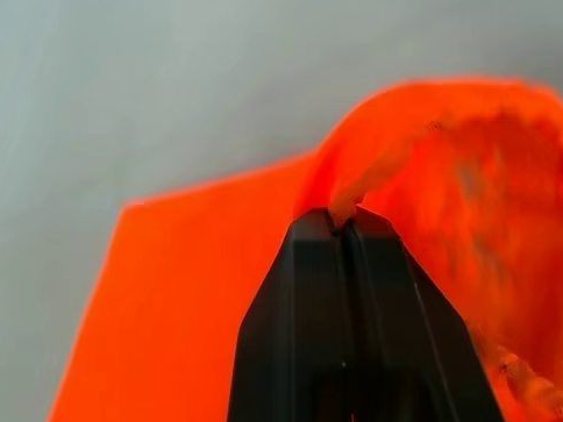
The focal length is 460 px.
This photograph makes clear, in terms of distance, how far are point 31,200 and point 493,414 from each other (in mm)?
306

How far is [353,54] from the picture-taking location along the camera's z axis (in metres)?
0.205

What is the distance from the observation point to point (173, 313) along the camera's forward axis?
166 millimetres

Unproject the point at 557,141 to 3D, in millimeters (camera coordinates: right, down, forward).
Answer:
(74, -19, 120)

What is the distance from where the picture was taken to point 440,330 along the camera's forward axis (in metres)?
0.062

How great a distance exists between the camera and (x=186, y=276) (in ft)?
0.544

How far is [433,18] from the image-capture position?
7.45 inches

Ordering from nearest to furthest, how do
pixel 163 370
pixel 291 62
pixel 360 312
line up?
pixel 360 312 → pixel 163 370 → pixel 291 62

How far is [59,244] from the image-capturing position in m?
0.261

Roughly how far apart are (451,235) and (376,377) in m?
0.076

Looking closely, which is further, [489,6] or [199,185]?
[199,185]

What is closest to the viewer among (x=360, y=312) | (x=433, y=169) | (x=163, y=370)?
(x=360, y=312)

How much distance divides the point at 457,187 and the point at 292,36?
143 mm

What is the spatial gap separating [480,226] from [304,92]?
0.376 ft

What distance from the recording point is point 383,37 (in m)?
0.199

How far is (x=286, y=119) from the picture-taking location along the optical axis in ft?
0.693

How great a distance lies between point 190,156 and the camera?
0.236 m

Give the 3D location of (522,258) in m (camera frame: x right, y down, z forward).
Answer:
(0.066, 0.013, 0.123)

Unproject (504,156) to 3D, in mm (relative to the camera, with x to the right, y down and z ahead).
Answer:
(61, -15, 122)

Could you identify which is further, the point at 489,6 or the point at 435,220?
the point at 489,6

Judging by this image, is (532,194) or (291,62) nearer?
(532,194)

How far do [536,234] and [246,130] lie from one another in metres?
0.140
